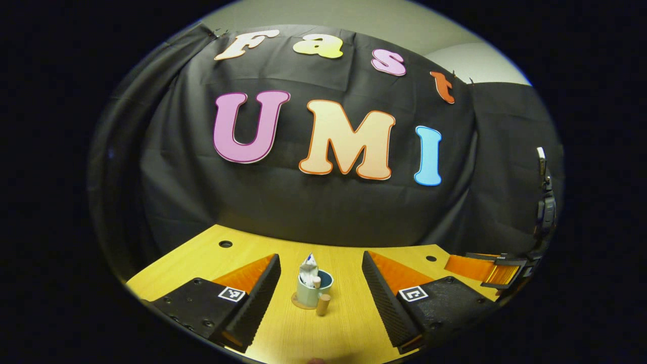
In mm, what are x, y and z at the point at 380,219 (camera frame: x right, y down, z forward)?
(249, 168, 651)

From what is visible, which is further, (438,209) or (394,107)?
(438,209)

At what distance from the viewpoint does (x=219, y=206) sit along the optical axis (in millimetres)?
568

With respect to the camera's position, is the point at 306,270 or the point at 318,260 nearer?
the point at 306,270

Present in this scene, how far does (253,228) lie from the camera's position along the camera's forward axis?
612mm

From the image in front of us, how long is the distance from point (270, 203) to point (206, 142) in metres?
0.383

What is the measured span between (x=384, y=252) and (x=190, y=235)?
0.897 metres

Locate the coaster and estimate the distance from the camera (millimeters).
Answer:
(298, 305), 294 millimeters

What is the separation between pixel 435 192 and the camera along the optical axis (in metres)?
0.654

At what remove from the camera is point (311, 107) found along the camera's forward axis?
517 millimetres

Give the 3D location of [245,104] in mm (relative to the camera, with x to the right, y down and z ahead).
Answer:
(-287, -340, 483)

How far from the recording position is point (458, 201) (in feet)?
2.179

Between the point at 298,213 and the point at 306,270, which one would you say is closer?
the point at 306,270

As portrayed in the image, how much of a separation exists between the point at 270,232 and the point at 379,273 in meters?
0.602

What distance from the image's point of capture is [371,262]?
0.402 ft

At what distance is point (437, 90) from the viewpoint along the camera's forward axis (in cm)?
54.5

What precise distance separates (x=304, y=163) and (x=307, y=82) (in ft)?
1.174

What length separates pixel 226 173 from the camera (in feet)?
1.758
